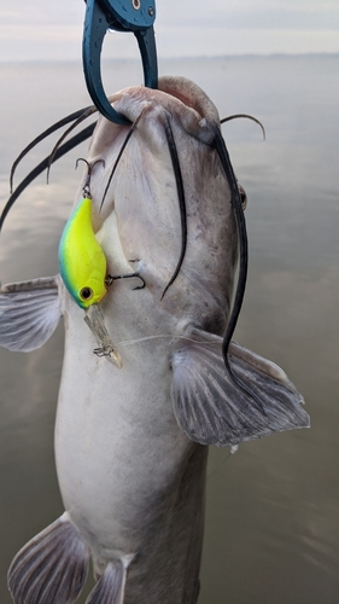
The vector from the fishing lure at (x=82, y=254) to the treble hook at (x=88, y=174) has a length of 0.04 meters.
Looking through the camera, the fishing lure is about 0.33 meters away.
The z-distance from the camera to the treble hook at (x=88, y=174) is 0.36 meters.
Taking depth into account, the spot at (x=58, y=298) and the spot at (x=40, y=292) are 0.01 meters apart.
